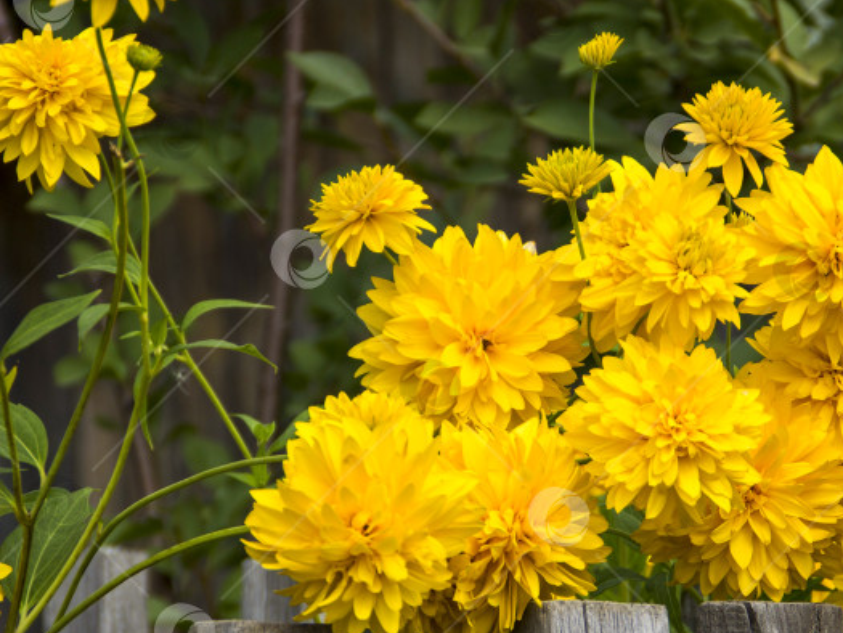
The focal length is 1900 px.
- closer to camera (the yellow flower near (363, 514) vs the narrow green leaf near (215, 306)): yellow flower
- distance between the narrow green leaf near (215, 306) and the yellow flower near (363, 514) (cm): 15.8
